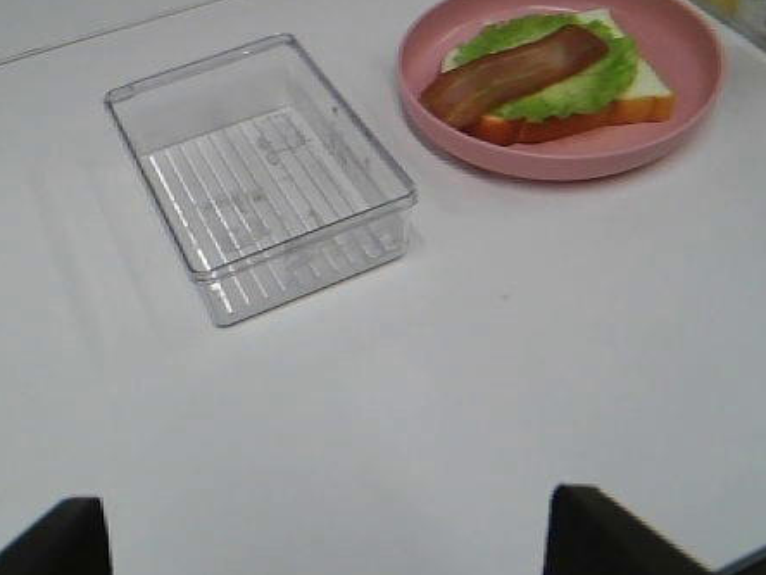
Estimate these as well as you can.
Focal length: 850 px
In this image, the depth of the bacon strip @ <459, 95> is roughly 54 centimetres.
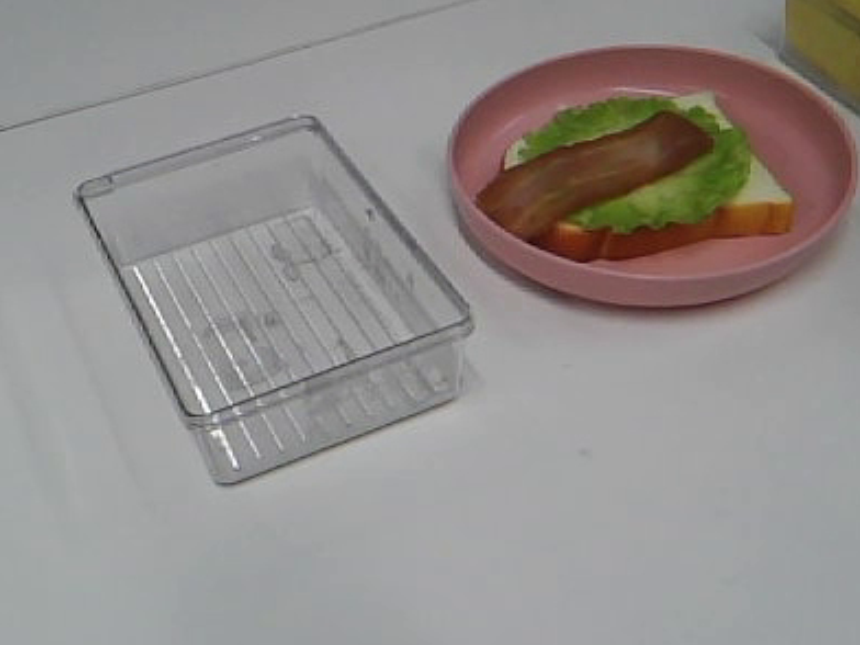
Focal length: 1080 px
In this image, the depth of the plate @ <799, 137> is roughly 59 centimetres.
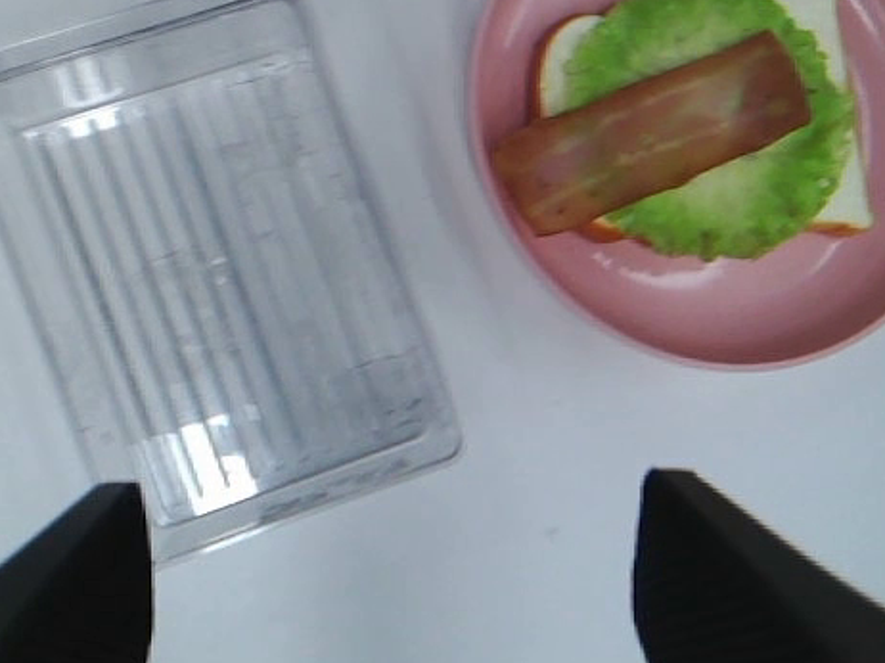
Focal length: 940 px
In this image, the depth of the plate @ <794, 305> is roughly 40 centimetres.
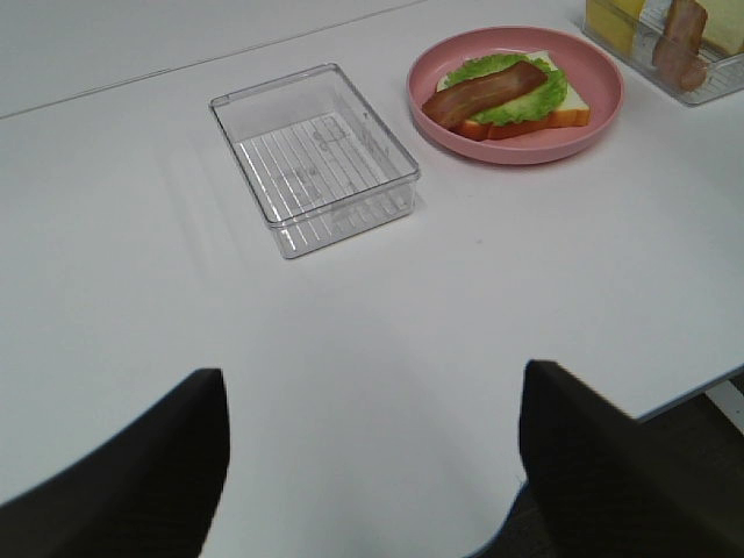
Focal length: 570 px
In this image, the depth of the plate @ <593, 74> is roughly 59 centimetres.
